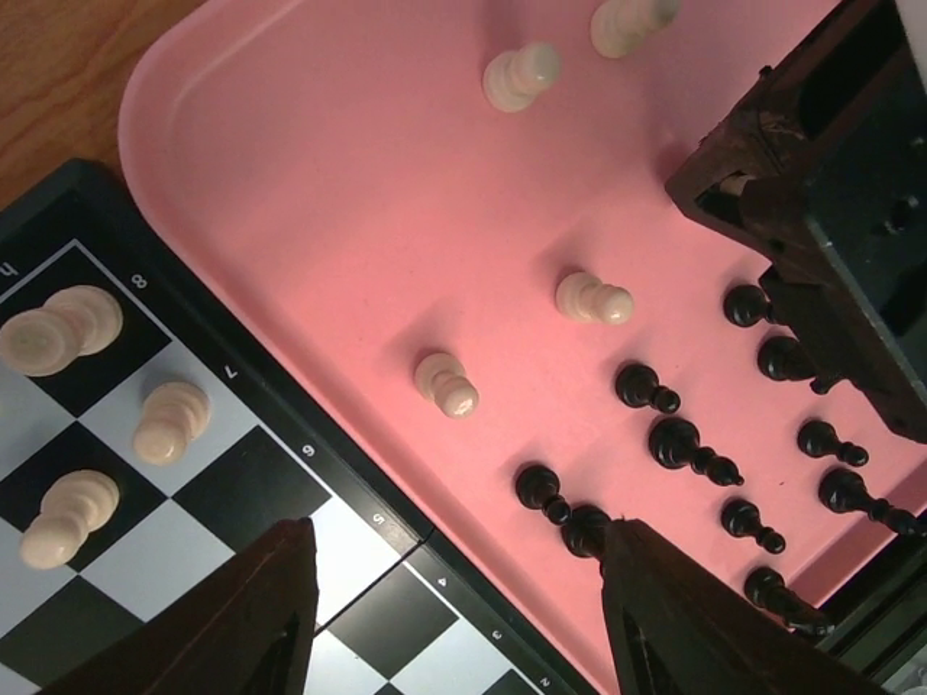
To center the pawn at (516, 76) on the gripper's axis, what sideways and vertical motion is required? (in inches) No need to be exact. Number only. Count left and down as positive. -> -1, -3
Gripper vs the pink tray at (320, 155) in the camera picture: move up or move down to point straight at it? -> up
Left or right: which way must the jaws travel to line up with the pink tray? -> left
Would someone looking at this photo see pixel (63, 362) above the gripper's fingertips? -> yes
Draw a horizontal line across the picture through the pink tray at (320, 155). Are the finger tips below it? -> yes
